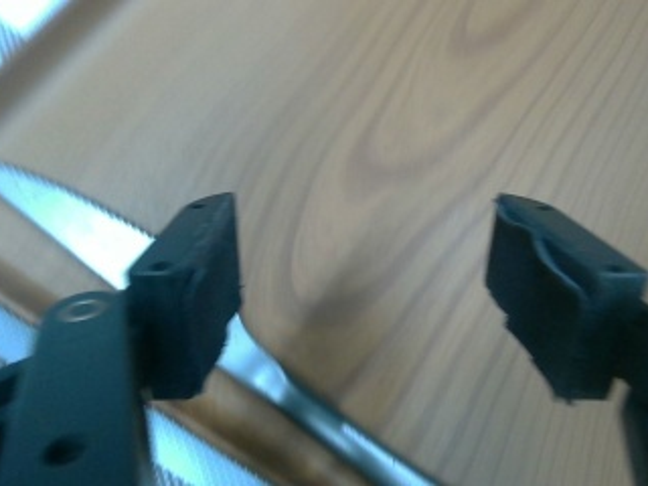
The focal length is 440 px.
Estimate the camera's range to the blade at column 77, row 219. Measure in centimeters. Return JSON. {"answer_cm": 14.4}
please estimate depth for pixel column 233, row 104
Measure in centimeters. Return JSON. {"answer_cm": 16.1}
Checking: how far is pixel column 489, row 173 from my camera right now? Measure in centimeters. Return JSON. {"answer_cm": 16.5}
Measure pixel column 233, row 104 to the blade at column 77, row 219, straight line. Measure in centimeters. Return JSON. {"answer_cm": 6.6}
